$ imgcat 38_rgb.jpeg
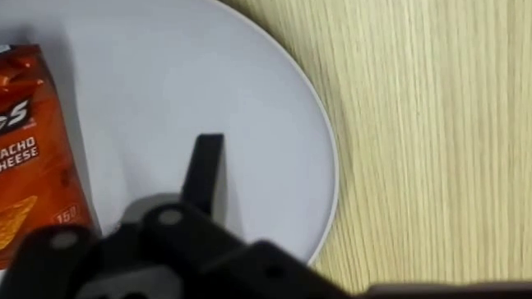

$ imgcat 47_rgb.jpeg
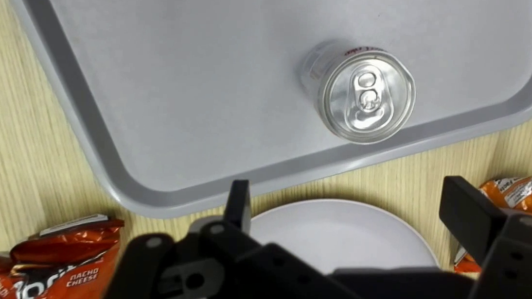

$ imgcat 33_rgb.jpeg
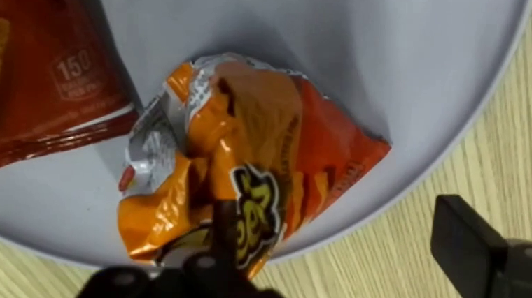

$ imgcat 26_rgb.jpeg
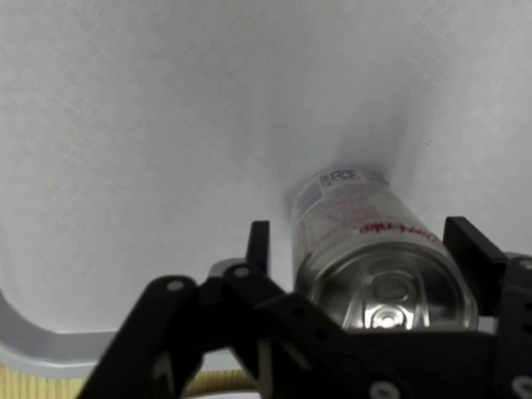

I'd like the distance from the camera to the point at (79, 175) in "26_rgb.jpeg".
8.8 inches
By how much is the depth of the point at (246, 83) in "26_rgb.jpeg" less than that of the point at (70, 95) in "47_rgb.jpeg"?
3.2 inches
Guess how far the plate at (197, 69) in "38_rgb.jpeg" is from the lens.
13.3 inches
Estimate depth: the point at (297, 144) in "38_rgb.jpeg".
14.2 inches
